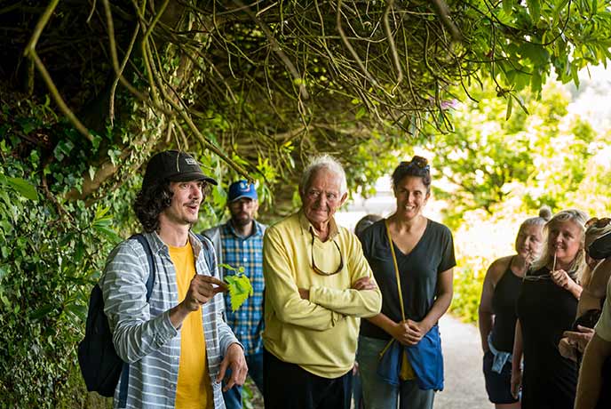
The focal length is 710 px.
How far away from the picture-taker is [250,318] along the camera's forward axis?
18.5ft

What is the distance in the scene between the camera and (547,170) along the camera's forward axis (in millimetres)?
14016

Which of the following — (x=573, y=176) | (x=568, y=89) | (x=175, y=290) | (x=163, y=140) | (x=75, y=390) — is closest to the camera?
(x=175, y=290)

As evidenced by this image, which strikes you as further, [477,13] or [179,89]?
[179,89]

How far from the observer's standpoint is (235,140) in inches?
271

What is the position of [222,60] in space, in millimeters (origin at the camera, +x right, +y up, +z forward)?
(-695, 1208, 5949)

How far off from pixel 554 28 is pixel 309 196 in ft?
5.09

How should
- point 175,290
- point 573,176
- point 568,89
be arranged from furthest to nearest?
point 568,89 > point 573,176 > point 175,290

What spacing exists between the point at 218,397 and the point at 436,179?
14611 mm

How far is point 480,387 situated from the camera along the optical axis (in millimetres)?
8305

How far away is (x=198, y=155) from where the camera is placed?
5.62 m

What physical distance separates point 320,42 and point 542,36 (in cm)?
117

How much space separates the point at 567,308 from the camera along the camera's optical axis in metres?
4.20

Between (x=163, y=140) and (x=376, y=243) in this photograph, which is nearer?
(x=376, y=243)

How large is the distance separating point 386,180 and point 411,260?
328 inches

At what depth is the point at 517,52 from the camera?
374 cm

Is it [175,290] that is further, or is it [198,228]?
[198,228]

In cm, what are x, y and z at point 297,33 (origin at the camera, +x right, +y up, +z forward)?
(-4, 94, 391)

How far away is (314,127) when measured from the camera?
7.63 meters

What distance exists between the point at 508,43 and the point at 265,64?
144 centimetres

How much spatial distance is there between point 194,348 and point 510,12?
6.48ft

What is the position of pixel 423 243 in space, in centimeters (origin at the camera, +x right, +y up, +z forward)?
(77, -25, 463)

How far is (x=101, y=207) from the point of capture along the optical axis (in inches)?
178
